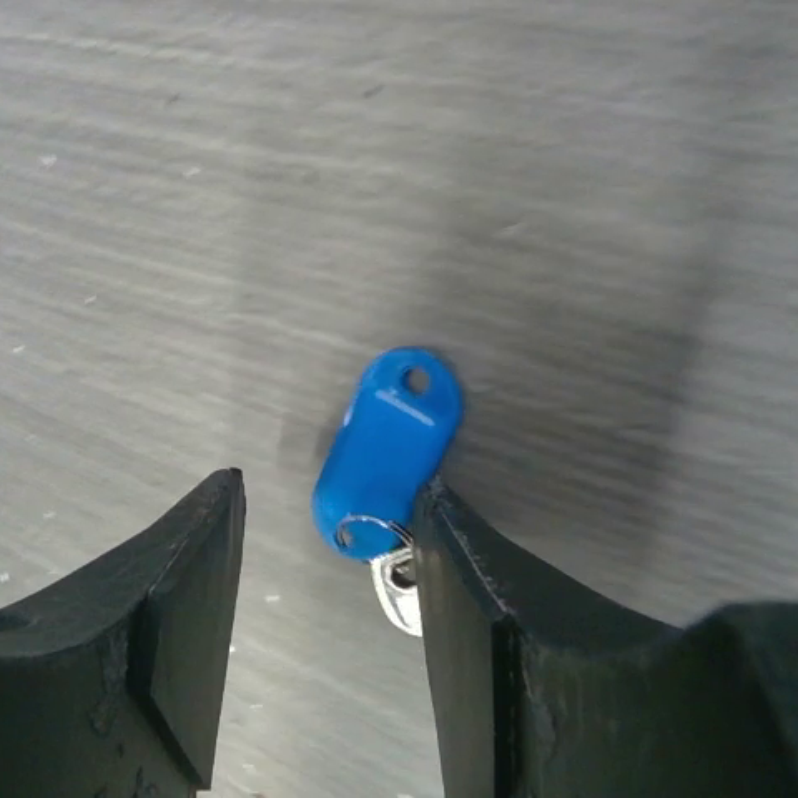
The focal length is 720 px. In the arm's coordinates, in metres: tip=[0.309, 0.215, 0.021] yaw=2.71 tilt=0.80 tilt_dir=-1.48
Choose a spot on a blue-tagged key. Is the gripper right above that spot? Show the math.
Blue-tagged key: pixel (404, 411)
Going straight down, the gripper lands at: (329, 492)
Offset right in the image ≈ 0.017 m
Offset up in the image ≈ 0.019 m
Image right, in the arm's axes = (cos(yaw), sin(yaw)) = (cos(2.71), sin(2.71)) = (-0.908, 0.418)
Image up, in the arm's axes = (-sin(yaw), cos(yaw)) = (-0.418, -0.908)
Move = offset right × image right + offset up × image up = 0.017 × (-0.908, 0.418) + 0.019 × (-0.418, -0.908) = (-0.023, -0.010) m
New position = tip + move = (0.309, 0.215) + (-0.023, -0.010) = (0.286, 0.205) m
Length of the move = √((-0.023)² + (-0.010)²) = 0.025 m
Lined up (within 0.02 m)? 0.025 ≥ 0.02, so no
